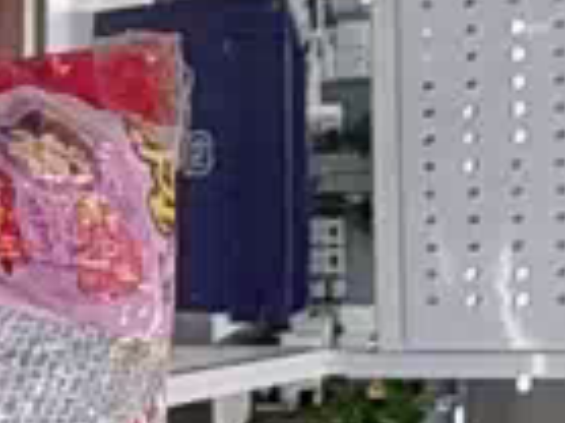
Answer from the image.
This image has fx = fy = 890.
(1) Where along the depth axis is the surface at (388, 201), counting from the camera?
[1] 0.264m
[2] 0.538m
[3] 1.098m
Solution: [2]
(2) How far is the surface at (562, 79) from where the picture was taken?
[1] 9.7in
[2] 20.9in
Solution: [2]
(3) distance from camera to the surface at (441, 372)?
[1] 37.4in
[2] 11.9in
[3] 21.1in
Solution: [3]
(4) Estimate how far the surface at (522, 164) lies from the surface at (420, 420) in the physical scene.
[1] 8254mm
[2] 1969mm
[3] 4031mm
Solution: [1]
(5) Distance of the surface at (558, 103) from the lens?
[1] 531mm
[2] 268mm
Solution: [1]
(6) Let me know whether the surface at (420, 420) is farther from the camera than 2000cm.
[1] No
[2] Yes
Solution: [1]
